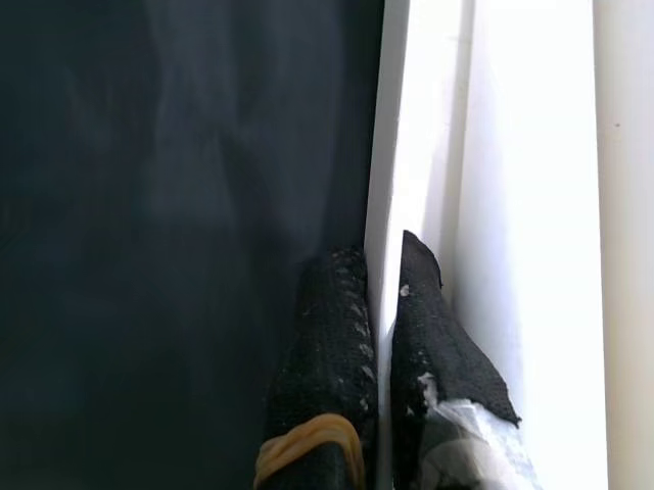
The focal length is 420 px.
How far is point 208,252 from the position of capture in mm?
102

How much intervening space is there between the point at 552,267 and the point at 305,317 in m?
0.064

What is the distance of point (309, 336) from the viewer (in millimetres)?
62

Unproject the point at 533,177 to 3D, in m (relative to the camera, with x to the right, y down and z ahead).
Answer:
(0.051, -0.016, 0.102)

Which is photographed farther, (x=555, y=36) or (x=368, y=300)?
(x=555, y=36)

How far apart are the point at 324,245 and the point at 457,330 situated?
0.154 ft

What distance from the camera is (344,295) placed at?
0.220 ft

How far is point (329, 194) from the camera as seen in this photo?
0.104m

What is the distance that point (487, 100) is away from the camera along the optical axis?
0.103 metres

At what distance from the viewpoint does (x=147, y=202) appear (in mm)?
103

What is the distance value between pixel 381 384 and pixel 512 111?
0.250 ft

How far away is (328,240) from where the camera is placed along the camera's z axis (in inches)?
4.04

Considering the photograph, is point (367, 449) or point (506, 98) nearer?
point (367, 449)

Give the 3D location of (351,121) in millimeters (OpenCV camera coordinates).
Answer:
(7, -30, 107)

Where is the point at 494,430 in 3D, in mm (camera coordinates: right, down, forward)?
(21, 24, 52)

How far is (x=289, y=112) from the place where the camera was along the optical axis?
10.4 cm

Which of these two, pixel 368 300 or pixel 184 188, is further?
pixel 184 188

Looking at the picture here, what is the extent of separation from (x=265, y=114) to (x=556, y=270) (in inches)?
3.09

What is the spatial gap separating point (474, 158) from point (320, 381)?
69 mm

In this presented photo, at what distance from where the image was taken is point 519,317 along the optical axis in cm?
8.9

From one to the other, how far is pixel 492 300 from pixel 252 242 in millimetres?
56
